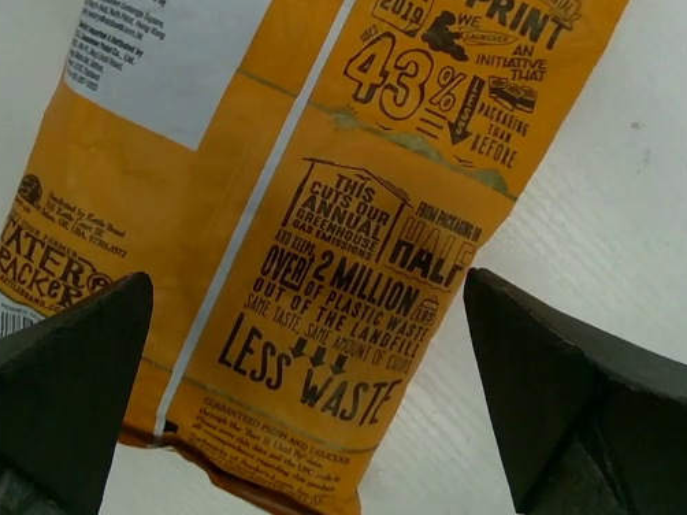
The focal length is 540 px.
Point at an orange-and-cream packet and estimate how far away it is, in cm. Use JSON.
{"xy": [334, 55], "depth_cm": 16.3}
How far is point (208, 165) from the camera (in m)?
0.164
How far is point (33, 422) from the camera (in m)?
0.088
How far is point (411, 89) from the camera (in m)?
0.166
